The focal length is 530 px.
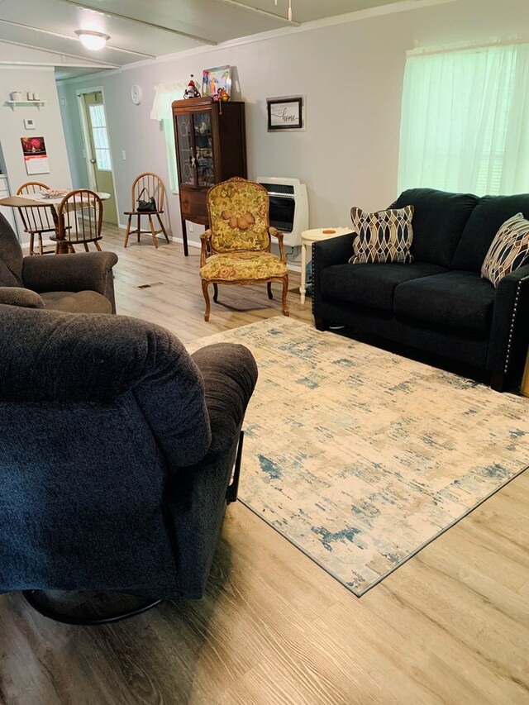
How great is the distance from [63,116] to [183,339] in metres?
7.05

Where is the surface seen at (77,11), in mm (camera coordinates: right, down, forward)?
(-1628, -2969, 4609)

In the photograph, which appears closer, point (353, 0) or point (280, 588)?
point (280, 588)

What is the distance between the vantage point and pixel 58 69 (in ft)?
23.6

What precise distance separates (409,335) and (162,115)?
4676 millimetres

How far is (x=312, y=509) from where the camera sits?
194 centimetres

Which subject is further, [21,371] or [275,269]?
[275,269]

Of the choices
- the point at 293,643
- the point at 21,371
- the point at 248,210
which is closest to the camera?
the point at 21,371

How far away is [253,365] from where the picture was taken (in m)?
1.64

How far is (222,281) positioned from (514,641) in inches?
117

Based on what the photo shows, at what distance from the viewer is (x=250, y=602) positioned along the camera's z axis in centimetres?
156

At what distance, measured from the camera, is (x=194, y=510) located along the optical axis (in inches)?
48.9

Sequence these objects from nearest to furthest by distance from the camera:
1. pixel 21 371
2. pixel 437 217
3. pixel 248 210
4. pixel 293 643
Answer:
pixel 21 371
pixel 293 643
pixel 437 217
pixel 248 210

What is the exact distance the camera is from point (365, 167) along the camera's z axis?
433 cm

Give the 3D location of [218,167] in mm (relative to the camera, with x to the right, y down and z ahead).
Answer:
(-463, -1869, 5352)

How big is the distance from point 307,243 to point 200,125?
223 centimetres

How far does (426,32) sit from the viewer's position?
367cm

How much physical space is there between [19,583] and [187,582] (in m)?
0.42

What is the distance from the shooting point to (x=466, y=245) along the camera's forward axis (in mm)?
3287

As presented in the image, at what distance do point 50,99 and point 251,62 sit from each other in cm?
331

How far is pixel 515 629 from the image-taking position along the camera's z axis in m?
1.45

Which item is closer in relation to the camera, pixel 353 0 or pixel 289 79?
pixel 353 0

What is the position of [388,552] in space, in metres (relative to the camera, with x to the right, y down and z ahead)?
(0.41, 0.65, 1.73)
